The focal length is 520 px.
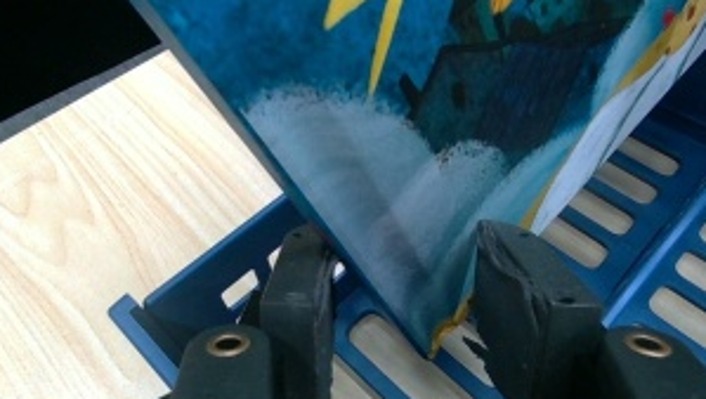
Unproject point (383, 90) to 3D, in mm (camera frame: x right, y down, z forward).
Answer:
(4, -15, 72)

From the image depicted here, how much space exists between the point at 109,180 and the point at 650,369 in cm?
26.7

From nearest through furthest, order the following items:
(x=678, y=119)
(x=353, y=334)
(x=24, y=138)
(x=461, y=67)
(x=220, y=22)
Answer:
1. (x=220, y=22)
2. (x=461, y=67)
3. (x=353, y=334)
4. (x=678, y=119)
5. (x=24, y=138)

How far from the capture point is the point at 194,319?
13.1cm

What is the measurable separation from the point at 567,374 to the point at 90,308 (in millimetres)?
213

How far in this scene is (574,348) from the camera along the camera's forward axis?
0.071m

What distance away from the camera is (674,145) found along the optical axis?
0.260 m

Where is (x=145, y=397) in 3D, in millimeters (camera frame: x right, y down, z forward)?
(-82, 79, 199)

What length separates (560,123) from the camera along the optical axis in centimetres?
13.2

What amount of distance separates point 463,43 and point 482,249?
37 millimetres

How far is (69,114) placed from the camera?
0.992 feet

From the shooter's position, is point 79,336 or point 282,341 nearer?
point 282,341

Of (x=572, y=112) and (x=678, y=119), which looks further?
(x=678, y=119)

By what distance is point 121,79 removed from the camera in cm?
32.0

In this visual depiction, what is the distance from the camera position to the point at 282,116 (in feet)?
0.224

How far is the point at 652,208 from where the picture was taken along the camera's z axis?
0.237 metres

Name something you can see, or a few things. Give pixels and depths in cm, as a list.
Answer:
- slotted floor (688,251): 22.4 cm

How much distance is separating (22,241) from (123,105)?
98 mm
